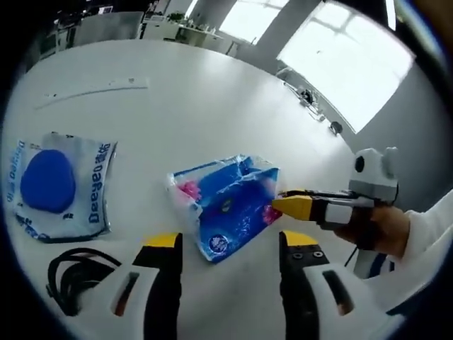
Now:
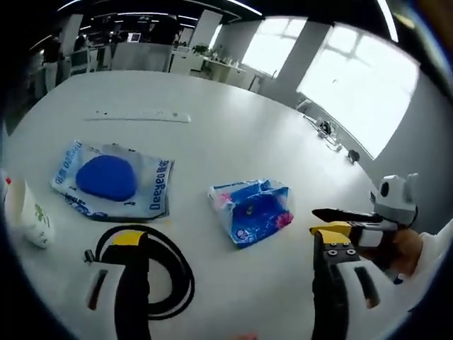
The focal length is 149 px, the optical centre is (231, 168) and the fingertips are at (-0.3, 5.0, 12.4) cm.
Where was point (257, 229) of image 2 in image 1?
[238, 231]
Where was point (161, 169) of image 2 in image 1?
[99, 158]
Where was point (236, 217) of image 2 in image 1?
[207, 220]
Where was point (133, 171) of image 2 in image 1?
[70, 167]
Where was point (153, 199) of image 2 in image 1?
[92, 206]
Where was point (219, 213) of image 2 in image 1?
[182, 215]
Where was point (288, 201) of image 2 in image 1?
[277, 185]
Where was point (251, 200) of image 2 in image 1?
[228, 192]
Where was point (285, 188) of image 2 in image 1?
[274, 170]
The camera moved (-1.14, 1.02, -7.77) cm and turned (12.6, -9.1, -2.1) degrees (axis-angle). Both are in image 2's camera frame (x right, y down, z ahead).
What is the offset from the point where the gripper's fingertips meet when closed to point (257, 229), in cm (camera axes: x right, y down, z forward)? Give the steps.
Match in image 1: (238, 231)
Lens distortion: small
With the camera's turn undone = (238, 231) rotated by (-12.6, 9.1, 2.1) degrees = (261, 277)
Disparity in y = 277 - 229 = 48 px
Pixels from centre = 277 - 168 = 109 px
Depth = (focal length * move down - pixels from centre * move ahead) / disparity = (149 * 1.02 - 109 * (-7.77)) / 48 = (151.98 - (-846.93)) / 48 = 998.91 / 48 = 20.8 cm
Right of the camera ~ 3.9 cm
Down from the camera ~ 9.2 cm
Offset = (right, down, depth) - fingertips = (3.9, 9.2, 20.8) - (-0.3, 5.0, 12.4) = (4.2, 4.2, 8.4) cm
Would the fingertips close on that exact spot? no
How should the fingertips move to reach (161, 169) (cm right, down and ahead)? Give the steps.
Match in image 1: (99, 158)
Lens distortion: too large to triangulate
Estimated depth ~ 20.9 cm
Right of the camera ~ -10.6 cm
Down from the camera ~ 0.2 cm
Offset = (right, down, depth) - fingertips = (-10.6, 0.2, 20.9) - (-0.3, 5.0, 12.4) = (-10.3, -4.8, 8.5) cm
Would the fingertips close on that exact spot? no
